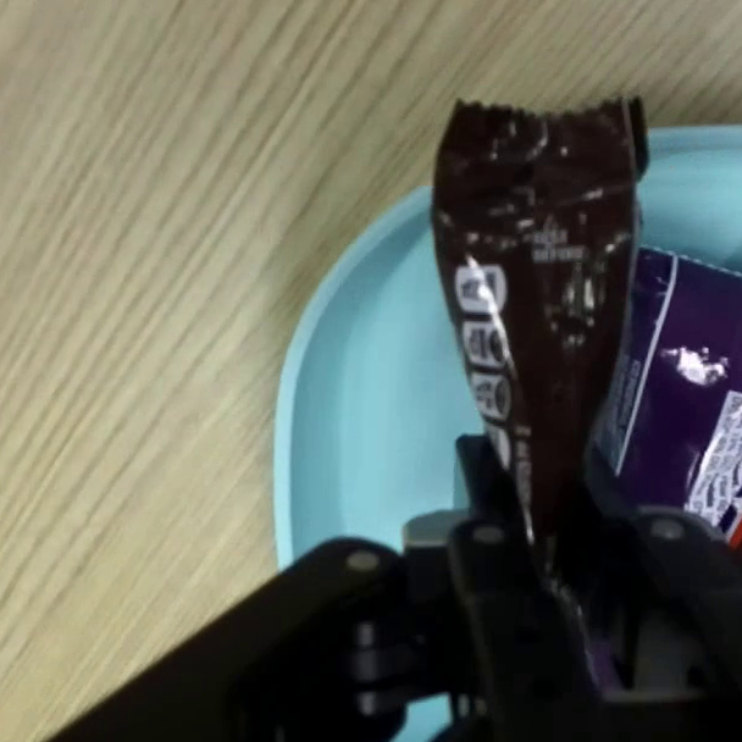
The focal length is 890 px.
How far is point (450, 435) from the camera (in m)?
0.24
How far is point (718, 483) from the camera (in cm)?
20.6
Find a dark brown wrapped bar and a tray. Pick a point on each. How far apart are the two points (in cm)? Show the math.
Dark brown wrapped bar: at (547, 215), depth ≈ 12.5 cm
Tray: at (350, 398), depth ≈ 23.2 cm
Gap in the image plane ≈ 3.8 cm
Depth gap = 23.2 - 12.5 = 10.7 cm
Total distance = √(gap in the image plane² + depth gap²) = √(3.8² + 10.7²) = 11.4 cm
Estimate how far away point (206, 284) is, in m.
0.22
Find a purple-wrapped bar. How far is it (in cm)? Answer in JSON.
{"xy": [701, 381], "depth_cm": 19.4}
